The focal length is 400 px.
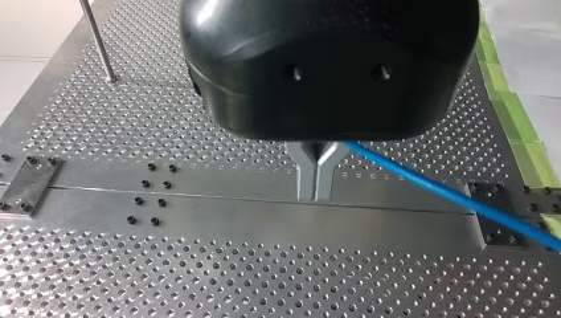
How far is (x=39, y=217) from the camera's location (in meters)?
0.518

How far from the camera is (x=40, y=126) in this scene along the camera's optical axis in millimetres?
626

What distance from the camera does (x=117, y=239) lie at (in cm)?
50.1

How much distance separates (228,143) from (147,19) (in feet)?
1.324

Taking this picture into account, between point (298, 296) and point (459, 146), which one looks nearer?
point (298, 296)

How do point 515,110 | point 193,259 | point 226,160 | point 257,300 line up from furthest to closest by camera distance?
point 515,110 → point 226,160 → point 193,259 → point 257,300

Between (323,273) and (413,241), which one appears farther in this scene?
(413,241)

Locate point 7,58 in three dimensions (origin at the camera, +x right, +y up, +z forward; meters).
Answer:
(-0.541, 0.219, 0.782)

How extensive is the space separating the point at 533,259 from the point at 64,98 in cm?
73.0

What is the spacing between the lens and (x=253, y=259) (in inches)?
19.17

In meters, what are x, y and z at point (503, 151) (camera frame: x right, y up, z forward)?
(0.331, 0.030, 0.612)

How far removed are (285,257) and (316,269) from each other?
0.135 ft

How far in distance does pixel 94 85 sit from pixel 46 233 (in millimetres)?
296

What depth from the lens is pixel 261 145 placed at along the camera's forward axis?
2.007 ft

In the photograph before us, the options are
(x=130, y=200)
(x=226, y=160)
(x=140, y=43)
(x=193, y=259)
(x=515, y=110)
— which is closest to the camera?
(x=193, y=259)

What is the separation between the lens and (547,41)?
2.669ft

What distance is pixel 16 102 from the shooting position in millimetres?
689

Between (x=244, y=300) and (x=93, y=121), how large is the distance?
0.385 m

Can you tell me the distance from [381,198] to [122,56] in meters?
0.540

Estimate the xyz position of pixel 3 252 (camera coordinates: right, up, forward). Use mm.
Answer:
(-343, -98, 489)

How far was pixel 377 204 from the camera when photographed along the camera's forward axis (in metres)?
0.544

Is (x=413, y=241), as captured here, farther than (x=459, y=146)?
No

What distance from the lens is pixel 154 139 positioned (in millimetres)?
614
